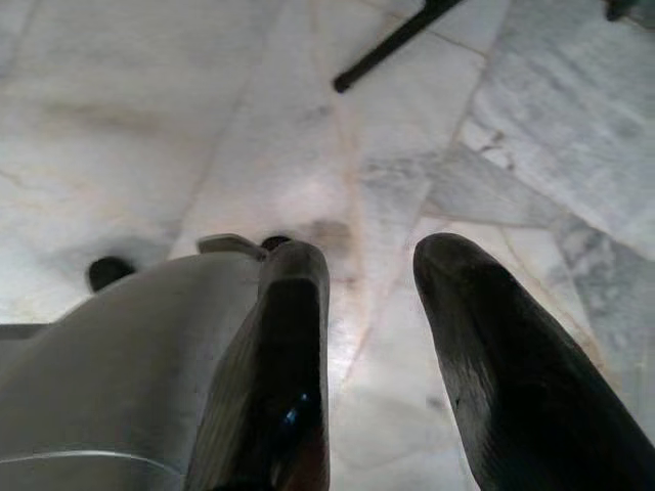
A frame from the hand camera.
The distance between the lens and pixel 599,115 is 64.5 cm.
Pixel 54,206 is at a depth of 61.0 cm.
The camera is separated from pixel 622,268 by 66.9 cm.
The distance between the camera and pixel 374,465 comes out to 66.5 cm.
The image puts pixel 32,163 at a depth of 60.6 cm.
The z-distance from the camera to pixel 36,242 is 61.0 cm.
